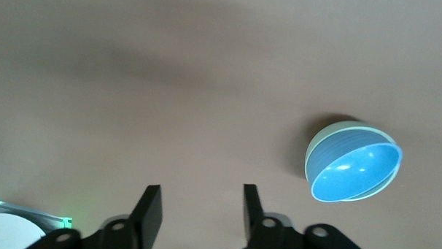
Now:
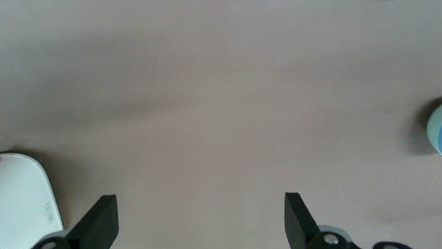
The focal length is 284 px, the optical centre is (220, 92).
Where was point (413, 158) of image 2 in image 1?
[288, 177]
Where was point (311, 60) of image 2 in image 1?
out of view
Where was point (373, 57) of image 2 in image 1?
[271, 22]
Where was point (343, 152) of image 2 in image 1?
[201, 132]
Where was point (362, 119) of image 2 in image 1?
[236, 100]
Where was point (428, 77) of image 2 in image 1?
[337, 82]
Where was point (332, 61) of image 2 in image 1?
[215, 5]
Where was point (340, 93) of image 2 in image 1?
[216, 54]
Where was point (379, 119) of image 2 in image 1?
[258, 110]
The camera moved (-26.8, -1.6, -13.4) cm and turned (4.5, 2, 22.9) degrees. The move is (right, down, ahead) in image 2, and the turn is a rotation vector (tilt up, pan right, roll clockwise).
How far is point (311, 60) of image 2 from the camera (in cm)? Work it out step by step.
Match in image 1: out of view, so can't triangulate
Estimated depth: about 51.7 cm
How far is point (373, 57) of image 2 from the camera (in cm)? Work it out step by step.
Match in image 1: (271, 22)
Lens distortion: small
Corrected for the turn = (271, 22) rotated by (-4.5, -2, -22.9) degrees = (234, 33)
Shift in x = 234 - 373 = -139 px
Pixels from centre = 234 - 220 = 14 px
Depth = (focal length * move right - pixels from centre * move ahead) / shift = (284 * (-26.8) - 14 * (-13.4)) / (-139) = (-7611.2 - (-187.6)) / (-139) = -7423.6 / (-139) = 53.4 cm
